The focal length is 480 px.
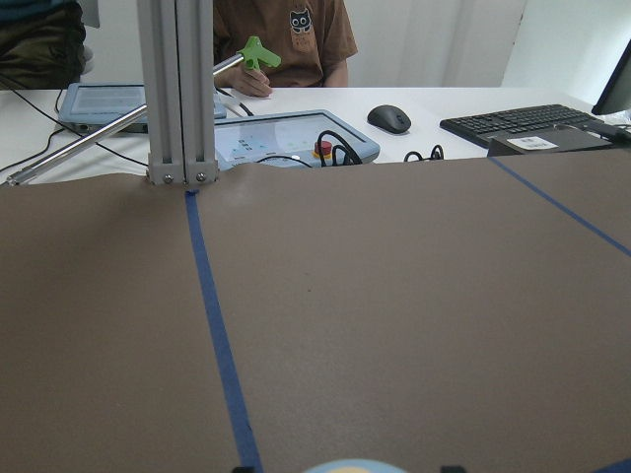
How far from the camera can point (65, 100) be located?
856 mm

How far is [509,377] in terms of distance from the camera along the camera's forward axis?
0.317 metres

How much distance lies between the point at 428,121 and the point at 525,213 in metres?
0.563

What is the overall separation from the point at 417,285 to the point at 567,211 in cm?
23.6

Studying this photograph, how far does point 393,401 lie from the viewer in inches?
11.53

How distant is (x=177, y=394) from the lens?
0.282m

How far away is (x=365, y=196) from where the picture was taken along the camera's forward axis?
0.510 m

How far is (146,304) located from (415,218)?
0.853 ft

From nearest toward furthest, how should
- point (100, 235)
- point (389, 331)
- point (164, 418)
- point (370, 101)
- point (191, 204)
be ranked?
point (164, 418), point (389, 331), point (100, 235), point (191, 204), point (370, 101)

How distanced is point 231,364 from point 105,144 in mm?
593

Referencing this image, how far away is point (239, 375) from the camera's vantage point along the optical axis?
11.75 inches

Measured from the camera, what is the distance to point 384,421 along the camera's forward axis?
11.06 inches

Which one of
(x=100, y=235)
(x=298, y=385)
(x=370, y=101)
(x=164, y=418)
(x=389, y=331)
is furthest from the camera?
(x=370, y=101)

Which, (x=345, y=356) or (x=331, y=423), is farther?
(x=345, y=356)

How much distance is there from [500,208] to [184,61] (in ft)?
1.125

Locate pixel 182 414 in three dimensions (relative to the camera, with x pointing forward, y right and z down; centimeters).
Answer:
(27.2, -9.8, 10.1)

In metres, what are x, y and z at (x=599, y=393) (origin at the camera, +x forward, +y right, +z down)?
(0.313, 0.159, 0.102)

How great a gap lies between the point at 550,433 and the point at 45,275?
365mm

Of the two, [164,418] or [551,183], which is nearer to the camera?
[164,418]

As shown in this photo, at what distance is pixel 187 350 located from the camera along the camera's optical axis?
311 millimetres

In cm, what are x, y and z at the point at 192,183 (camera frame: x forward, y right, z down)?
(49.8, -16.9, -5.4)

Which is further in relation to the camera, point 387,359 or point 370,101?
point 370,101

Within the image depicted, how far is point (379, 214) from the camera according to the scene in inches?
19.02
